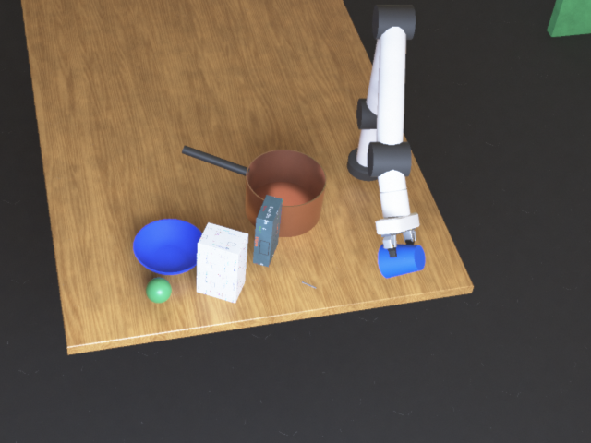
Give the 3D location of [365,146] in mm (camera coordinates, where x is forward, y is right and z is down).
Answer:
(2748, 180, -194)

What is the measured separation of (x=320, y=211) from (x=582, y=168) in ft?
5.020

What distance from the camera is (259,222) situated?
8.121 feet

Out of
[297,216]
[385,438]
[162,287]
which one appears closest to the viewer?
[162,287]

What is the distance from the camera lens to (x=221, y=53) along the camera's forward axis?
10.237 feet

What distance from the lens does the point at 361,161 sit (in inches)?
109.90

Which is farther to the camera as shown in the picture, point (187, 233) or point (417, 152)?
point (417, 152)

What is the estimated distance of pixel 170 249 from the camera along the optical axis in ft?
8.493

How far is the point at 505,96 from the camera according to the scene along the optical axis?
161.28 inches

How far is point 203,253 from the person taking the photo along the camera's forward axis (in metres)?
2.403

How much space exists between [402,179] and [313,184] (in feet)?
1.322

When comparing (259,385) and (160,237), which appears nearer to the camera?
(160,237)

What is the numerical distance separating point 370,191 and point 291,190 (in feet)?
0.687

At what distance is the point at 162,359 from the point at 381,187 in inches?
42.35

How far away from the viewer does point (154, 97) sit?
296.5 cm

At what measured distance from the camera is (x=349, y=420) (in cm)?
305.7

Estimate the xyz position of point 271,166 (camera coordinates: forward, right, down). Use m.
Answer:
(2.728, -0.063, -0.141)
